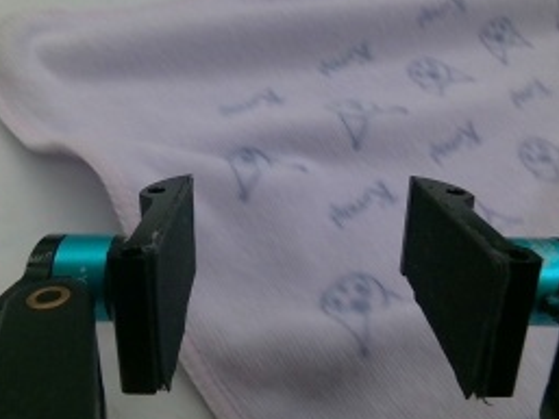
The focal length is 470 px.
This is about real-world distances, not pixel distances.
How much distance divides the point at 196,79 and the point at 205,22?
0.026 meters

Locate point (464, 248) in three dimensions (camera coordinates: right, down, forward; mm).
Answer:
(31, 6, 81)

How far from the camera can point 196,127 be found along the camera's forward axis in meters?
0.170

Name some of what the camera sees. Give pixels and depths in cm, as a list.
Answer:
- cloth [401, 94]: 20.2 cm

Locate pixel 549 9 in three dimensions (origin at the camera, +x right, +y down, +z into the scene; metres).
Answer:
(0.148, -0.110, 0.261)

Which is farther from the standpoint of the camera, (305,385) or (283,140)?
(283,140)

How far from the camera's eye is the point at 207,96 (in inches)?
7.11

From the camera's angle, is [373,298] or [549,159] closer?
[373,298]

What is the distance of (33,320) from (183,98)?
0.424 feet

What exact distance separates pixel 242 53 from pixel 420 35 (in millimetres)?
91

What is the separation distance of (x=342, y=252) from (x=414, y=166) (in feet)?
0.173

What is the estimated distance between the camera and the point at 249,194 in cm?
15.4

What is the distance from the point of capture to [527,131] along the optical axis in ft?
0.680

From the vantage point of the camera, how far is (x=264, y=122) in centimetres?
17.4

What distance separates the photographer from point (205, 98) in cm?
17.9

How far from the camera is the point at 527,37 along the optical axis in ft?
0.817

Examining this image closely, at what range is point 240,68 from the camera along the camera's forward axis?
19.1 cm
